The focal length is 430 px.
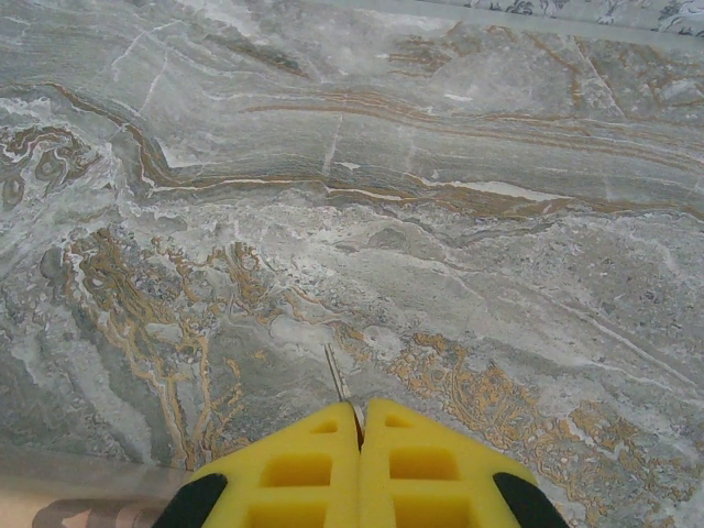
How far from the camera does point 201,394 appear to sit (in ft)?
0.575

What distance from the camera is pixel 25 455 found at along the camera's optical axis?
16.7 centimetres

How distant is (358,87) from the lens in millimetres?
231

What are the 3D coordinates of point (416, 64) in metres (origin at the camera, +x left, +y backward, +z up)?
(-0.034, -0.236, 0.110)

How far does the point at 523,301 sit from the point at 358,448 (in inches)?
5.42

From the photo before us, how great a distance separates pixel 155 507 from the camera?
0.155 metres

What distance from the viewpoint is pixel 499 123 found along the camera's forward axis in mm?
221

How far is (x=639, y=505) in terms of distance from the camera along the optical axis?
158 millimetres

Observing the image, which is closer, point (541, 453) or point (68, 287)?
point (541, 453)

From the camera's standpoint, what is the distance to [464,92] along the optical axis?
0.749ft

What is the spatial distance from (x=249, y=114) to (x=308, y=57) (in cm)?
4.9

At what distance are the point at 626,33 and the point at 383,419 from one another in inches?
10.78

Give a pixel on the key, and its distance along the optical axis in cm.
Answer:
(334,372), 17.8 cm

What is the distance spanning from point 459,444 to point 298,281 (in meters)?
0.130

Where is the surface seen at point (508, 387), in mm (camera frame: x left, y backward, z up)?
(-63, -174, -51)

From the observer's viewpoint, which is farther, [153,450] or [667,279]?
[667,279]

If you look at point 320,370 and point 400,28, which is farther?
point 400,28

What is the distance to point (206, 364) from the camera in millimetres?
179
